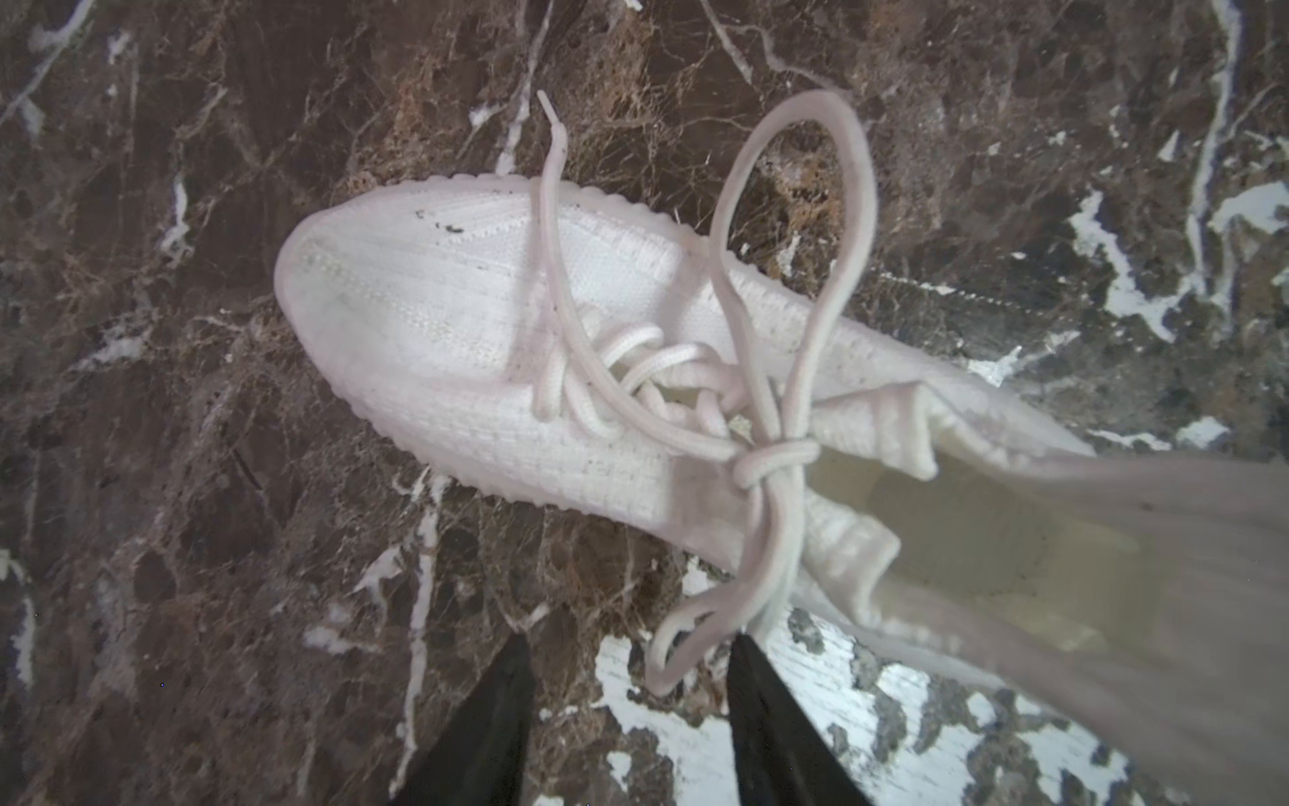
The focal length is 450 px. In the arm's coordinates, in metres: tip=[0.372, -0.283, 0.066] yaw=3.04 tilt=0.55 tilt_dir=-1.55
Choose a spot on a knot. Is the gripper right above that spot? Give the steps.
Knot: pixel (767, 461)
Where the gripper would land: (636, 579)
Error right in the image ≈ 0.028 m
Error up in the image ≈ 0.039 m
Image right, in the arm's axes = (cos(yaw), sin(yaw)) = (cos(3.04), sin(3.04)) = (-0.995, 0.101)
Image up, in the arm's axes = (-sin(yaw), cos(yaw)) = (-0.101, -0.995)
Move = error right × image right + error up × image up = 0.028 × (-0.995, 0.101) + 0.039 × (-0.101, -0.995) = (-0.032, -0.036) m
New position = tip + move = (0.372, -0.283) + (-0.032, -0.036) = (0.340, -0.319) m
Distance to move = √((-0.032)² + (-0.036)²) = 0.048 m
Lined up (within 0.02 m)? 0.048 ≥ 0.02, so no
